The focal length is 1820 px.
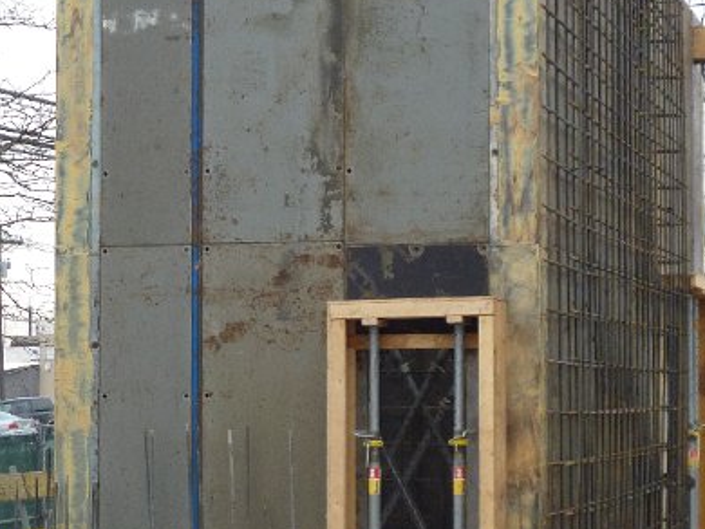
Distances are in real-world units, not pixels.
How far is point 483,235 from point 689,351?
22.5ft

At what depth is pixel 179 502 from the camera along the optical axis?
11805 millimetres

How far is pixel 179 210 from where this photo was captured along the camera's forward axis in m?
11.9

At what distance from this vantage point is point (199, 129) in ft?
39.0

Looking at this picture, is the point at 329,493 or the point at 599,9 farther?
the point at 599,9

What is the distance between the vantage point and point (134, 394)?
11.9 meters

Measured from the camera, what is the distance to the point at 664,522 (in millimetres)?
15854

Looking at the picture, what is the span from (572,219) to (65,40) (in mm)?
3586

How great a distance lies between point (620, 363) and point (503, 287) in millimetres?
2847

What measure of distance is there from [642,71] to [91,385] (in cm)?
586

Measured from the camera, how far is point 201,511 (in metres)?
11.8

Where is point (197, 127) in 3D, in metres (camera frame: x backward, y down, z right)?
(-11.87, -0.89, -1.01)

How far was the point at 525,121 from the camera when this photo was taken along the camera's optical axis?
1130cm

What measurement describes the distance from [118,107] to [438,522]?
135 inches

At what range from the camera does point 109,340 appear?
39.3ft

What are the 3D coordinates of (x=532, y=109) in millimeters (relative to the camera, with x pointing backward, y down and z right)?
(-11296, -967, 1119)

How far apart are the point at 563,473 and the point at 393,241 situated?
6.22 ft

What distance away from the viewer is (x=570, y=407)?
1207 centimetres

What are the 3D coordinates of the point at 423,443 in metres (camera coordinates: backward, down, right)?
(-11.56, 1.14, 0.46)
